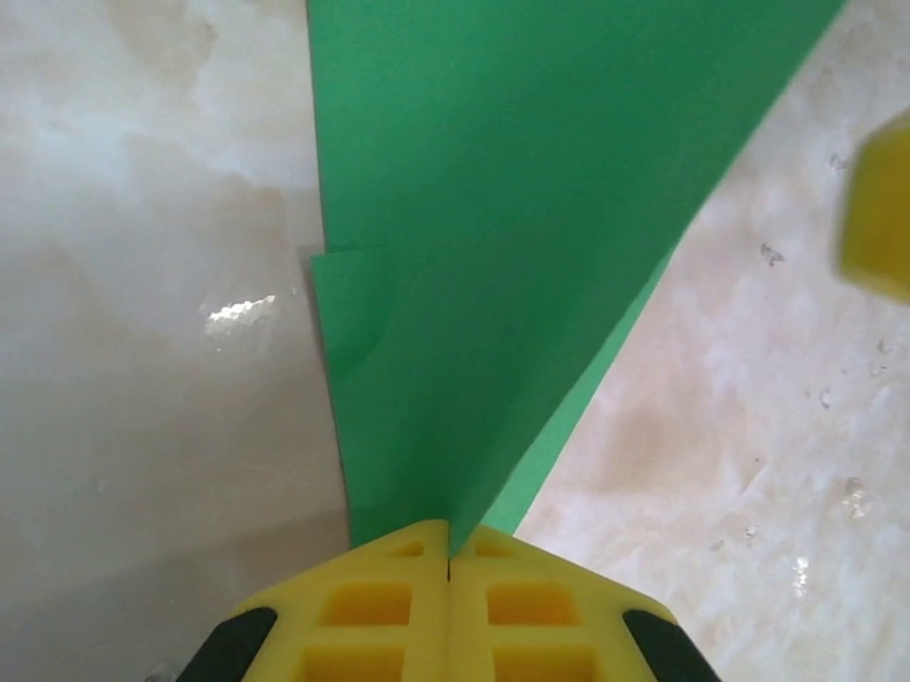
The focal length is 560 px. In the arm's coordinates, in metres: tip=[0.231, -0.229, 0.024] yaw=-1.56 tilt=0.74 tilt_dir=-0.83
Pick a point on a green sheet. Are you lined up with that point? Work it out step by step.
Green sheet: pixel (522, 152)
Going straight down, the gripper lands at: (415, 531)
Error right in the picture ≈ 0.021 m
Error up in the picture ≈ 0.073 m
Picture right, in the arm's axes = (cos(yaw), sin(yaw)) = (cos(-1.56), sin(-1.56)) = (0.011, -1.000)
Picture up, in the arm's axes = (-sin(yaw), cos(yaw)) = (1.000, 0.011)
Move = error right × picture right + error up × picture up = 0.021 × (0.011, -1.000) + 0.073 × (1.000, 0.011) = (0.073, -0.020) m
Target = tip + move = (0.231, -0.229) + (0.073, -0.020) = (0.304, -0.249) m
Distance to move = √(0.073² + (-0.020)²) = 0.076 m
Lined up (within 0.02 m)? 0.076 ≥ 0.02, so no
